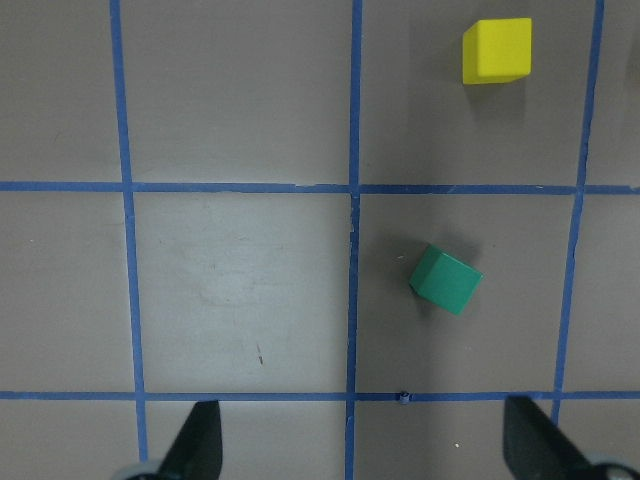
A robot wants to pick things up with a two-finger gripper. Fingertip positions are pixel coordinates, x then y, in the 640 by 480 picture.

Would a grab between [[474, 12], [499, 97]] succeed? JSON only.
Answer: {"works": true}

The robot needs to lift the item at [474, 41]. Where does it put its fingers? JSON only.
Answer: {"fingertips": [[450, 55], [534, 49]]}

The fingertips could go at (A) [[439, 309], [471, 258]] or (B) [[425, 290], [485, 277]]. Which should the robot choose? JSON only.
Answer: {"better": "A", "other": "finger_hits_object"}

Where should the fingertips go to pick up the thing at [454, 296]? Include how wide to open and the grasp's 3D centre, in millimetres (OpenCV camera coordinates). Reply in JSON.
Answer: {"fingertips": [[411, 302], [465, 246]], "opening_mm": 81, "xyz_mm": [121, 34, 484]}

